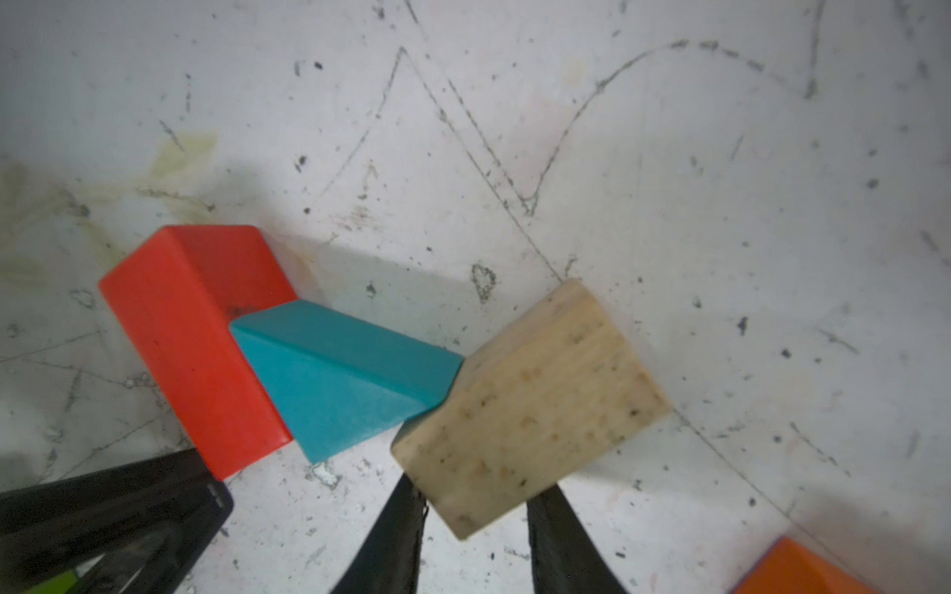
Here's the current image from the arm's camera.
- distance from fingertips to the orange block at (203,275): 3 in.
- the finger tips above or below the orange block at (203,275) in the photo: Below.
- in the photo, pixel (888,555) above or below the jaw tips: Below.
